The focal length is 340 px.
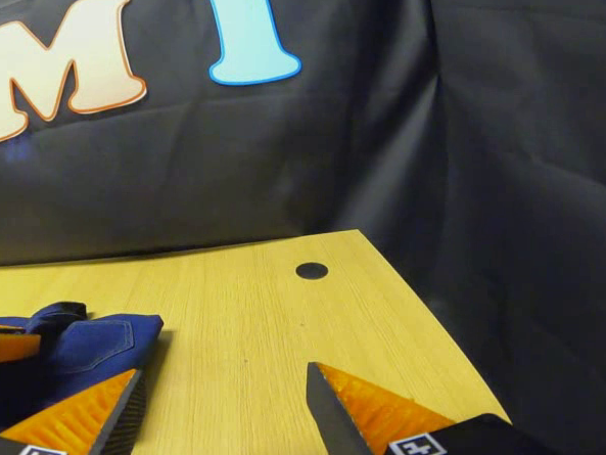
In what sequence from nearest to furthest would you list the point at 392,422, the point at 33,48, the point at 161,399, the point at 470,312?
the point at 392,422
the point at 161,399
the point at 33,48
the point at 470,312

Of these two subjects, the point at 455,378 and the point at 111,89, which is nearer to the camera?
the point at 455,378

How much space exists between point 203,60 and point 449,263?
0.769m

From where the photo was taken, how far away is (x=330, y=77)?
1.848 feet

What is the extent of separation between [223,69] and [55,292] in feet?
1.900

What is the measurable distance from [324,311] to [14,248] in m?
0.697

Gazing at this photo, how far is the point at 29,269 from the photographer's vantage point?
548mm

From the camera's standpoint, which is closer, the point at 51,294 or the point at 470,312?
the point at 51,294

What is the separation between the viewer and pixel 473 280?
2.390 ft

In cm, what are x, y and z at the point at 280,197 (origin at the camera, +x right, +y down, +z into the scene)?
(-4.3, -6.7, 64.6)

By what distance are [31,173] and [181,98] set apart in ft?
1.149

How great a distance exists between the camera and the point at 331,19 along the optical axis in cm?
52.1

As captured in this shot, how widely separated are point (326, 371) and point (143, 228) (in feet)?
1.876

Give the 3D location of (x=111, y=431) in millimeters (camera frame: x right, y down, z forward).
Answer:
(-59, 80, 75)

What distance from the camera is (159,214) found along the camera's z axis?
23.37 inches

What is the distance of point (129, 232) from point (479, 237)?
778mm

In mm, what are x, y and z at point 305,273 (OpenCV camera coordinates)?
(5, 89, 560)

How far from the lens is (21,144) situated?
1.445 feet

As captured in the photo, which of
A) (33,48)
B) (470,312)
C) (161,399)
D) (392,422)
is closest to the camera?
(392,422)

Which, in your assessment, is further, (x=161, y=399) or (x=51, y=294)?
(x=51, y=294)

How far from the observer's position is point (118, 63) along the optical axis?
45.9cm

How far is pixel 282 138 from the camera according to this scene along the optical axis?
23.22 inches

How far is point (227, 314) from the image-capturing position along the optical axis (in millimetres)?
457
